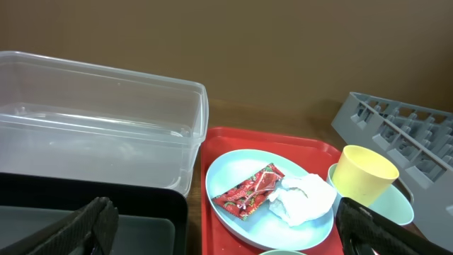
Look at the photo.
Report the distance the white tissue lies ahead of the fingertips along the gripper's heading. 16.1 centimeters.
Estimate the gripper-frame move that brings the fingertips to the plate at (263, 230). 4.7 centimeters right, 17.2 centimeters down, 13.3 centimeters forward.
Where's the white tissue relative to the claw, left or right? Right.
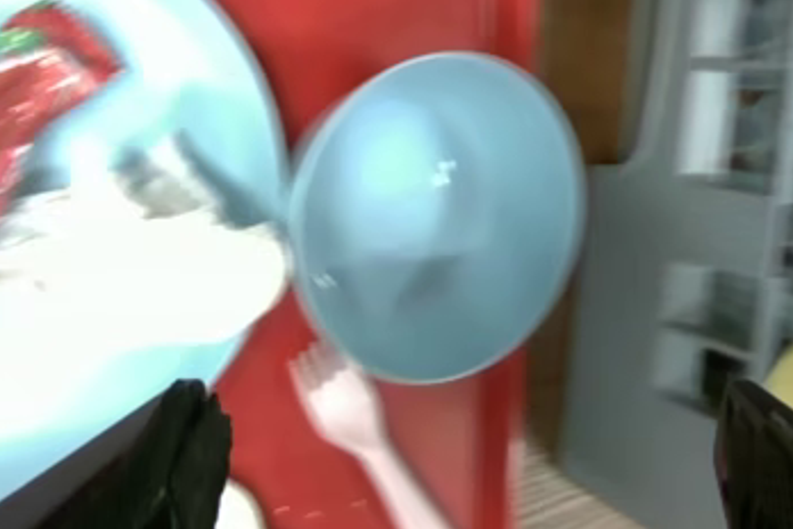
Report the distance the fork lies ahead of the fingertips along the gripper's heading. 15.1 centimeters.
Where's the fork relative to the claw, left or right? Left.
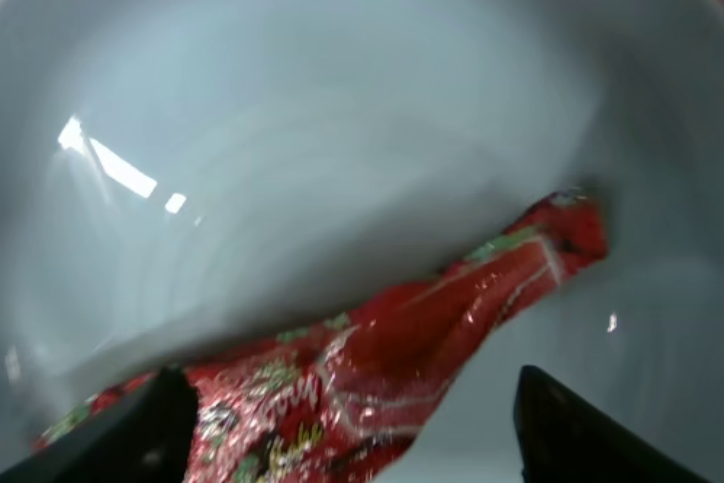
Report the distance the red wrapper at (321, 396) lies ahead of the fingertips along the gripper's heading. 0.6 centimeters.
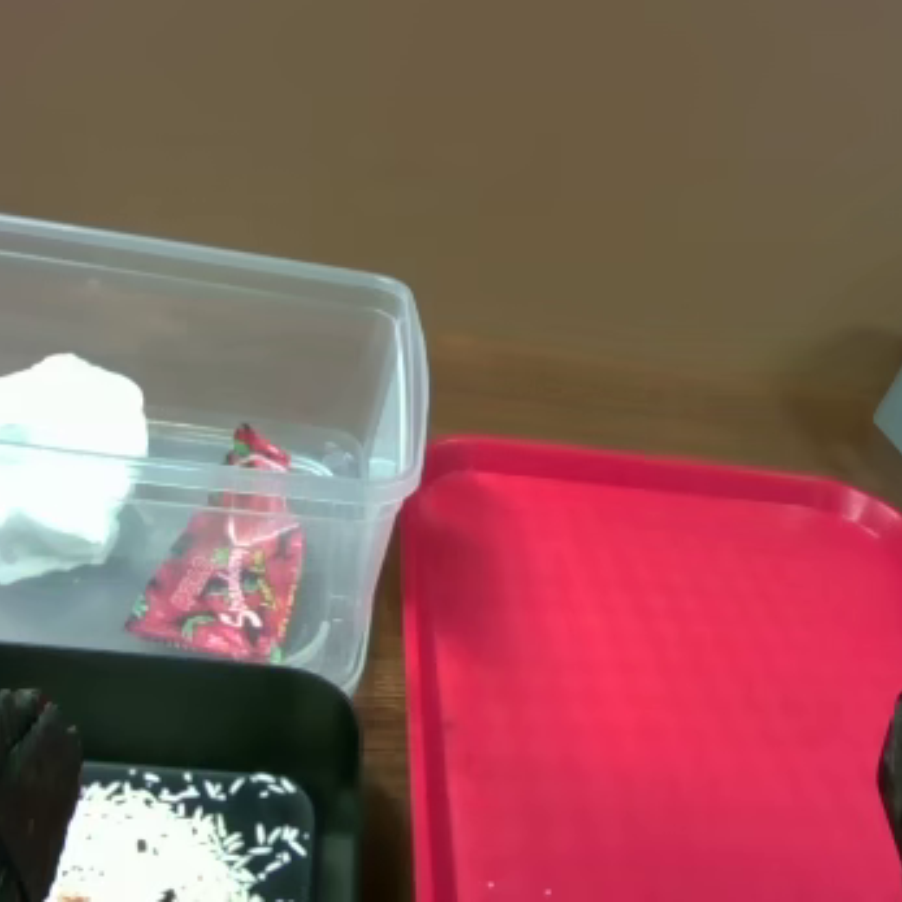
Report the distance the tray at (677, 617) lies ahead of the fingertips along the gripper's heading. 24.5 centimeters.
